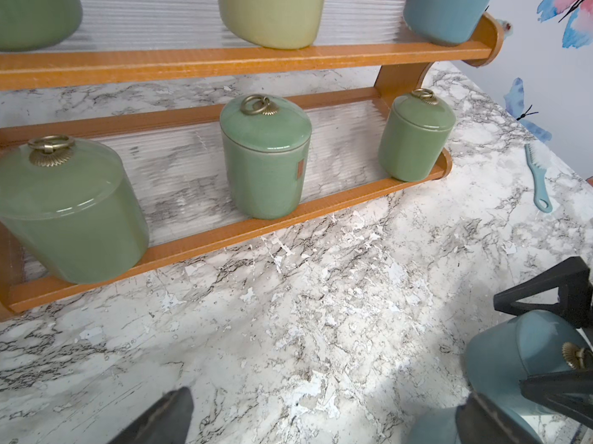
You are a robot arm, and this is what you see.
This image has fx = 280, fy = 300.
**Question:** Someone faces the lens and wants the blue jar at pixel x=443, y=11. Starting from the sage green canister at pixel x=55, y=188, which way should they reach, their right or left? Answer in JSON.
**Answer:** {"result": "left"}

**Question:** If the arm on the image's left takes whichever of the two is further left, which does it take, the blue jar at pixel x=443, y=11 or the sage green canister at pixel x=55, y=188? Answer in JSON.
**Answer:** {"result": "the sage green canister"}

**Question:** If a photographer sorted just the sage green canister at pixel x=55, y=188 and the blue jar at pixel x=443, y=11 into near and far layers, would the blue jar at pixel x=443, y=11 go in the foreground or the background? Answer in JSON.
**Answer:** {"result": "the background"}

